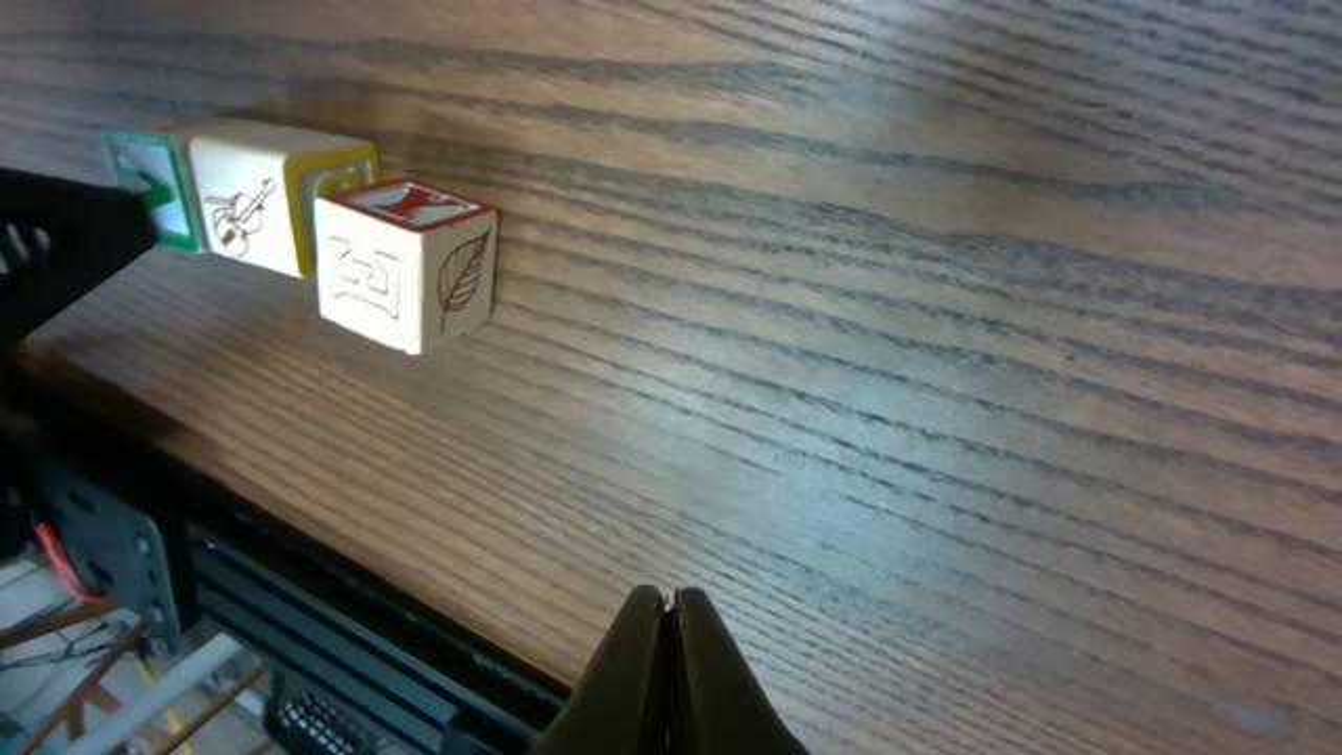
1. From the camera, how far is the pale block at (407, 238)? Use a full sentence.
The pale block at (407, 238) lies at roughly 0.145 m from the camera.
2. how wide the pale block at (407, 238) is? Use a full sentence.
A gripper closing on the pale block at (407, 238) needs an opening of about 0.040 m.
